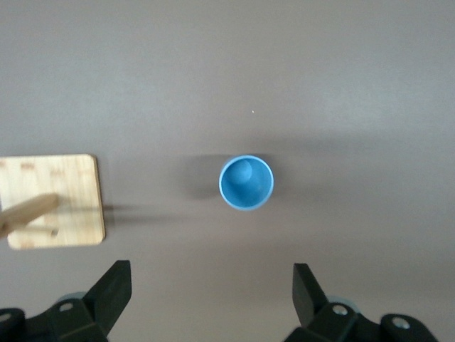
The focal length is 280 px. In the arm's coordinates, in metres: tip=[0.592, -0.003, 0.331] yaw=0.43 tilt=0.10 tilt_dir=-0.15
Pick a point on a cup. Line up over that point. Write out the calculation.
Cup: pixel (245, 176)
Going straight down, the gripper lands at: (209, 182)
Error right in the picture ≈ 0.066 m
Error up in the picture ≈ 0.010 m
Picture right, in the arm's axes = (cos(yaw), sin(yaw)) = (cos(0.43), sin(0.43)) = (0.909, 0.417)
Picture up, in the arm's axes = (-sin(yaw), cos(yaw)) = (-0.417, 0.909)
Move = error right × picture right + error up × picture up = 0.066 × (0.909, 0.417) + 0.010 × (-0.417, 0.909) = (0.056, 0.037) m
Goal = tip + move = (0.592, -0.003) + (0.056, 0.037) = (0.648, 0.034) m
Distance to move = √(0.056² + 0.037²) = 0.067 m
Lined up before moving (within 0.02 m)? 0.067 ≥ 0.02, so no
